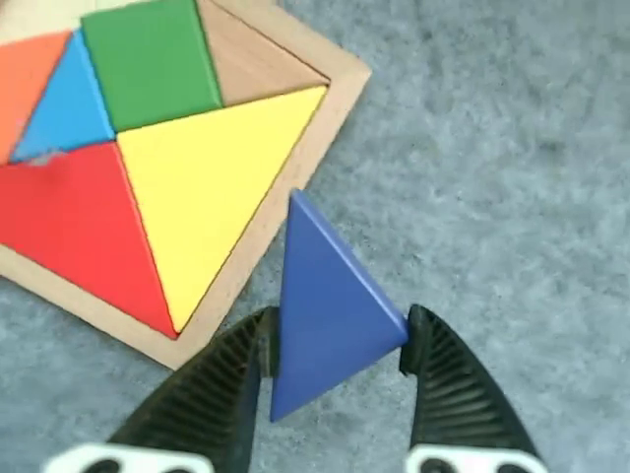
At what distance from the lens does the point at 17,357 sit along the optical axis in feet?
0.519

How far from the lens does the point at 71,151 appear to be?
0.140 m

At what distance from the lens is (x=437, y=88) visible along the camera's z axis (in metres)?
0.149

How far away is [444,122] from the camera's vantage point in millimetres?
151

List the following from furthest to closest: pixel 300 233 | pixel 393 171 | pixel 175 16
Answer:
pixel 393 171
pixel 175 16
pixel 300 233

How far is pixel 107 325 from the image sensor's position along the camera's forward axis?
0.493ft

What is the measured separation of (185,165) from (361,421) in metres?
0.113

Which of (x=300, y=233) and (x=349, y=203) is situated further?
(x=349, y=203)

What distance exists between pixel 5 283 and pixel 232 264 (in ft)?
0.265

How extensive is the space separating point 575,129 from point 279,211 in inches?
4.14

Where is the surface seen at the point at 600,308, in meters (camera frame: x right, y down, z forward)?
(0.101, 0.027, 0.165)

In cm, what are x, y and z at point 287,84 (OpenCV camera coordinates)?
(-1.2, -4.8, 13.9)

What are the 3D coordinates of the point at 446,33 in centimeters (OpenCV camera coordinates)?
(3.9, -6.7, 14.6)

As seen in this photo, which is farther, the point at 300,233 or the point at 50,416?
the point at 50,416

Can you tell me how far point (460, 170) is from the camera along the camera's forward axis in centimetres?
15.4

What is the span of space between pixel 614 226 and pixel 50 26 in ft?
0.662

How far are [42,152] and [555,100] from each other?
0.168 m

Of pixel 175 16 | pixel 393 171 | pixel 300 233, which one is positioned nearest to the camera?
pixel 300 233

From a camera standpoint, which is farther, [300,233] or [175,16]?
[175,16]

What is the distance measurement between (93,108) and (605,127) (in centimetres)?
16.9

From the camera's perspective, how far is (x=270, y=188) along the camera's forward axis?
14.5cm

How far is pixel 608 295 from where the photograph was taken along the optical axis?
0.539ft

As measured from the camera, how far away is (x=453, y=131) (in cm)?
15.2
